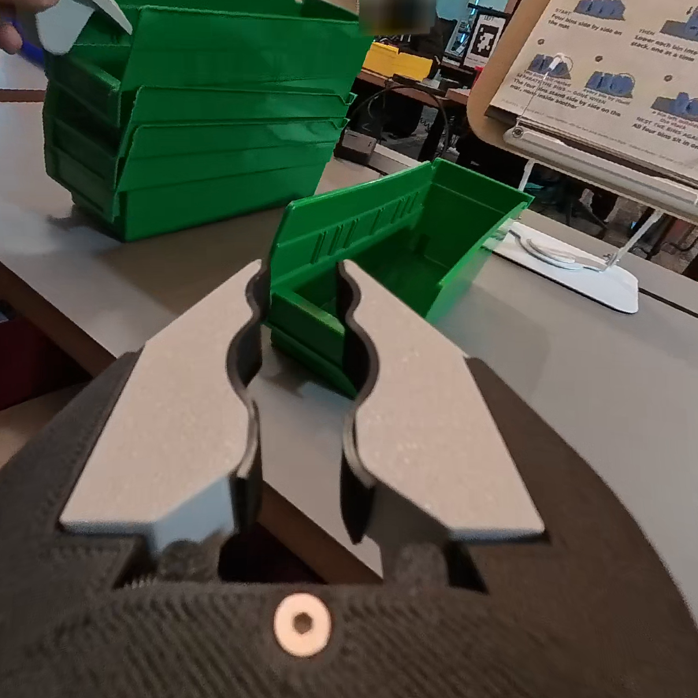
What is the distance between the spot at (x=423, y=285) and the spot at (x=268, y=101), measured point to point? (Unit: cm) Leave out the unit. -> 22.5
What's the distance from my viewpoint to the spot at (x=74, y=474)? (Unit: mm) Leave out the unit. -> 68
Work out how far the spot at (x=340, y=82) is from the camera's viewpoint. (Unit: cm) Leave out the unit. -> 44.2
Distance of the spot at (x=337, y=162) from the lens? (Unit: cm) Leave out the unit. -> 72.3
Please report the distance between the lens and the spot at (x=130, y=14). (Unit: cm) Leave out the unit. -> 32.6
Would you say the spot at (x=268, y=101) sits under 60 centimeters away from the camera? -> yes
